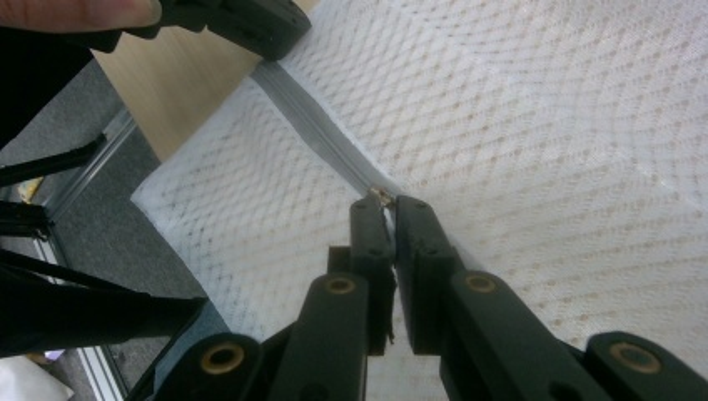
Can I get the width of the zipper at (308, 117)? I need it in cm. 1.6
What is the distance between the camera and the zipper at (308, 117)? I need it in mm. 170
